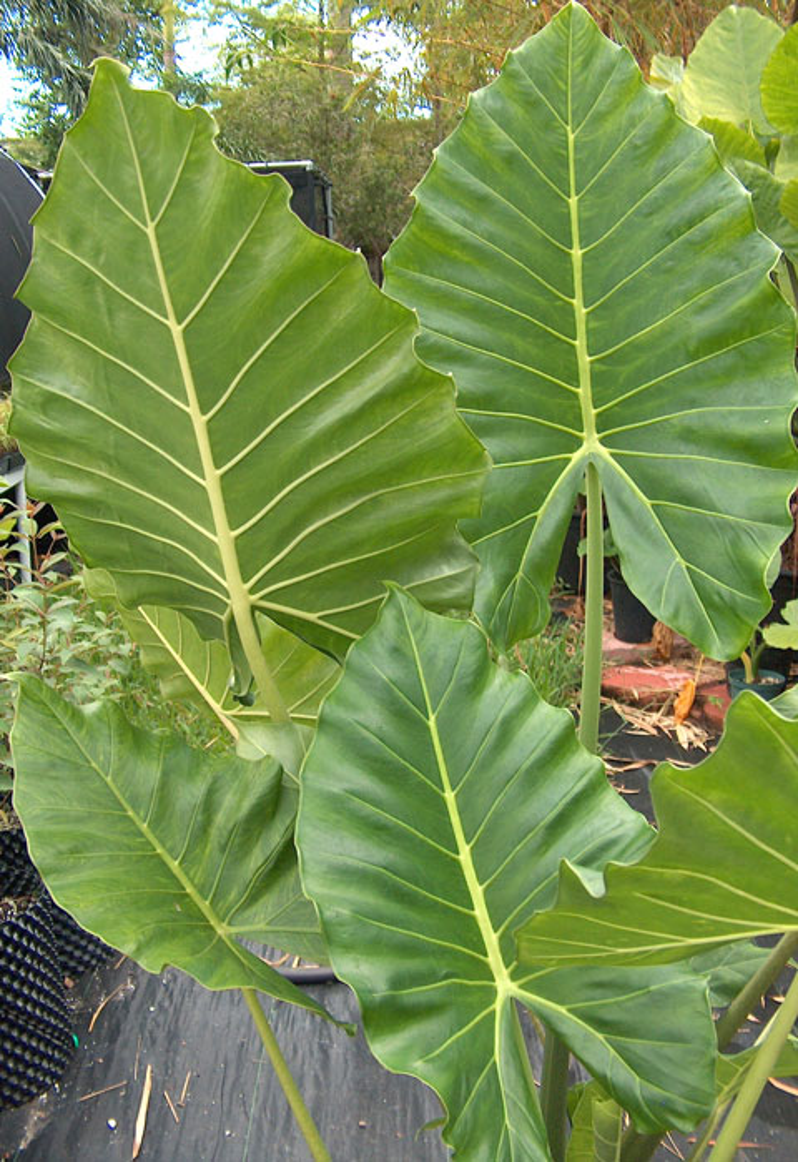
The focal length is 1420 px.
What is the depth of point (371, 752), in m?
1.124
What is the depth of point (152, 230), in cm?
109.3
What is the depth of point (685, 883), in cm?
94.9
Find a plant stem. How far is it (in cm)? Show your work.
Location: (592, 617)
Endpoints: (589, 750), (592, 464)
Size in pixels = sqrt((592 - 589)**2 + (750 - 464)**2) = 286 px
Actual size ~ 29.3 cm
Distance = focal length * actual size / size in pixels = 1420 * 29.3 / 286 = 145.5 cm
